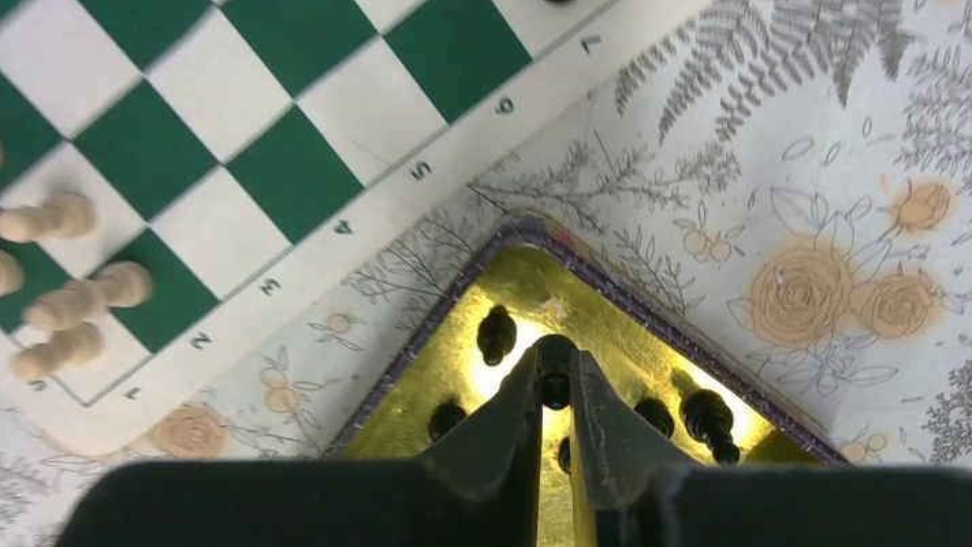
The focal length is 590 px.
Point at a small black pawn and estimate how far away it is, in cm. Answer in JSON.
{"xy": [498, 327], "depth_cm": 22.6}
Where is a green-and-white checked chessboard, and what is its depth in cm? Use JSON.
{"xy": [268, 99], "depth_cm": 20.3}
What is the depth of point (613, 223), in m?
0.222
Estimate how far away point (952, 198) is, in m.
0.223
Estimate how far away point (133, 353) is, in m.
0.229
